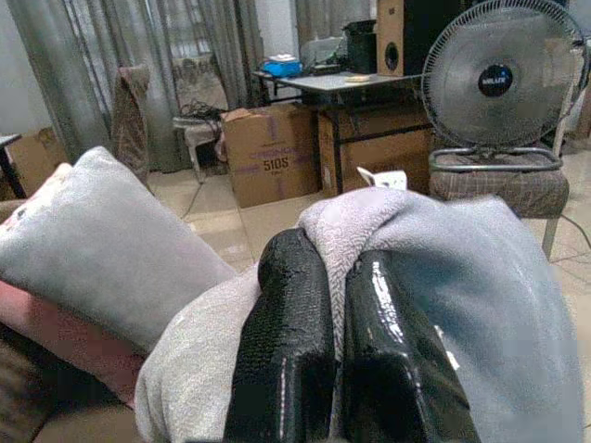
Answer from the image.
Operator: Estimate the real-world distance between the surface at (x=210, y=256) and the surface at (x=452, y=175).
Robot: 893 mm
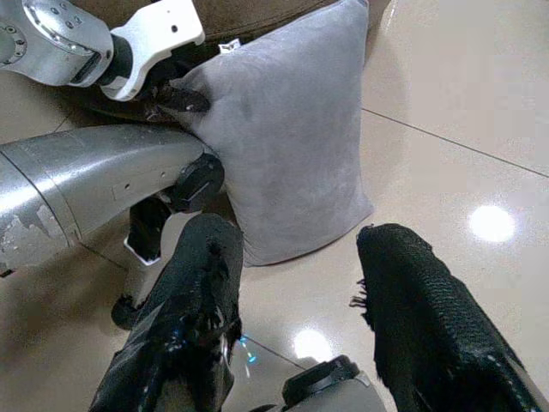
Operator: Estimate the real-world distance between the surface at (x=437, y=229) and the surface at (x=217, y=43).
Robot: 495 mm
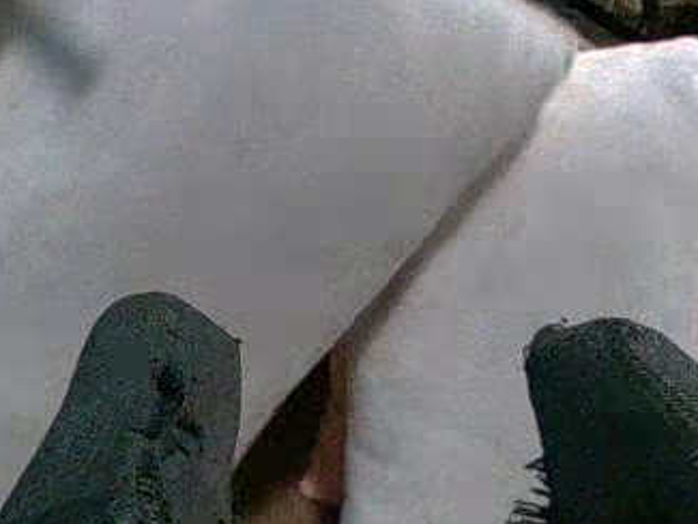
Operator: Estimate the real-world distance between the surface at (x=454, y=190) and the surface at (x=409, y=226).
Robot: 30 mm
